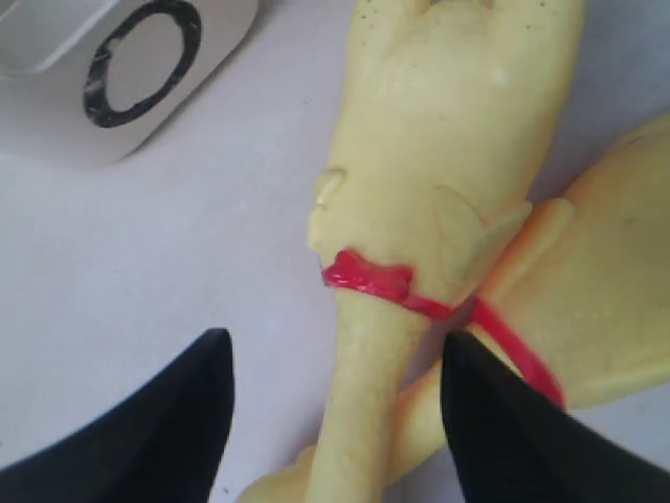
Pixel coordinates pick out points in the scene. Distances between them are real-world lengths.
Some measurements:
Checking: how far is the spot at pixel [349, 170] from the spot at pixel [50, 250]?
17.5 cm

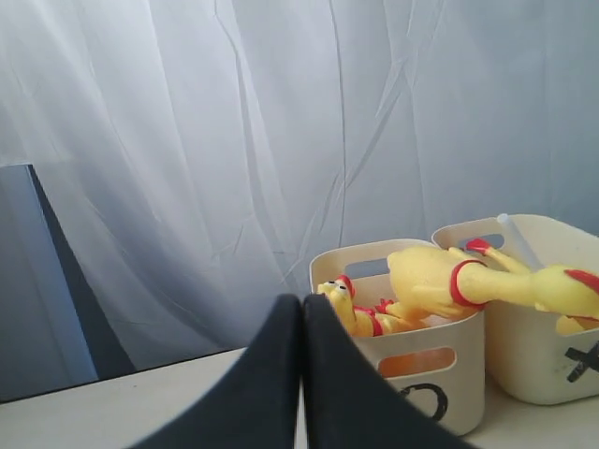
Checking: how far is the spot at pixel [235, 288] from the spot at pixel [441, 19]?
61.0 cm

